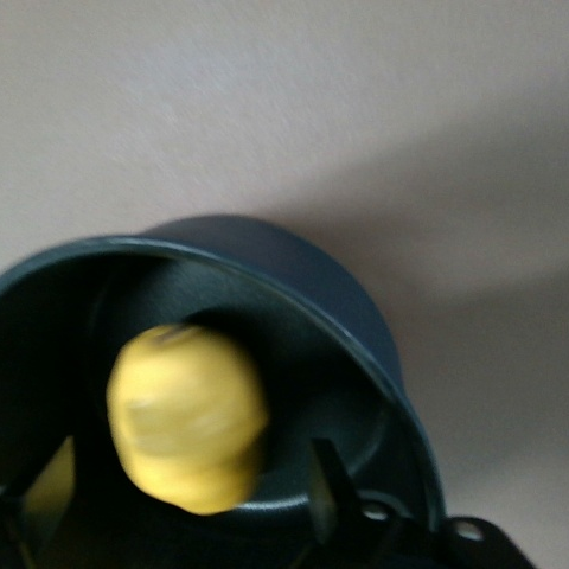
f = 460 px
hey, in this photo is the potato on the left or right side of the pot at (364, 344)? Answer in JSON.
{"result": "left"}

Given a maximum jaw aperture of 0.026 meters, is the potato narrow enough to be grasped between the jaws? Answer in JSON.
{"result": false}

